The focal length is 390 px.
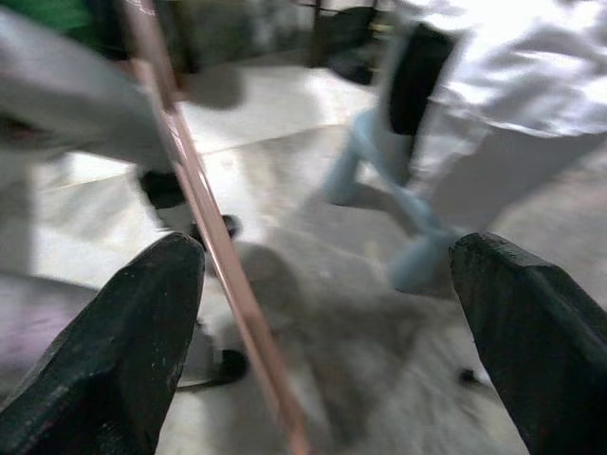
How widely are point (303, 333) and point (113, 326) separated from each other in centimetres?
80.3

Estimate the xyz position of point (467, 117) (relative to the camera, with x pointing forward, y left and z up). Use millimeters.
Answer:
(334, -143, 91)

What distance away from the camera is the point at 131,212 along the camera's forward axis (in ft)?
2.966

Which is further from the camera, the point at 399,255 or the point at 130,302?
the point at 399,255

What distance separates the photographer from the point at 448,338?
2.753ft

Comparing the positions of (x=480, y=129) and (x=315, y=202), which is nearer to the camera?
(x=480, y=129)

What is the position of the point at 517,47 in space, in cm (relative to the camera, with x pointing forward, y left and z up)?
(31.2, -17.5, 14.2)

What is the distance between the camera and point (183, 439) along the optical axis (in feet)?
2.406

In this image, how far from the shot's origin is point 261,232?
885 mm

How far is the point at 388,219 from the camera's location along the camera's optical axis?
35.69 inches

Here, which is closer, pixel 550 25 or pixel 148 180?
pixel 550 25

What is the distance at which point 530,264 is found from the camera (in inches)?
2.92

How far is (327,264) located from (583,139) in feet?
1.934

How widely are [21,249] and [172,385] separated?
39.19 inches

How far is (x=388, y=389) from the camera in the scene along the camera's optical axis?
0.807 meters

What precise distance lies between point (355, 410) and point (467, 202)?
0.563 metres

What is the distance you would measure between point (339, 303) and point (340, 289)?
3.1cm

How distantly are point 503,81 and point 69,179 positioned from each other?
96.3cm

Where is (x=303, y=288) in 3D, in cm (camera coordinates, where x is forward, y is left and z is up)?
(85.4, 0.0, -14.8)

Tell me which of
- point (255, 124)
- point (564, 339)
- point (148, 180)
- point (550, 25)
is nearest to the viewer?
point (564, 339)

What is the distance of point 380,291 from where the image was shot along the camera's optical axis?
2.821 ft

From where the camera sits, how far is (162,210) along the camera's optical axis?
0.559m

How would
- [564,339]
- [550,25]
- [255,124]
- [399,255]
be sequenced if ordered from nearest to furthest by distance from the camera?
[564,339] < [550,25] < [399,255] < [255,124]
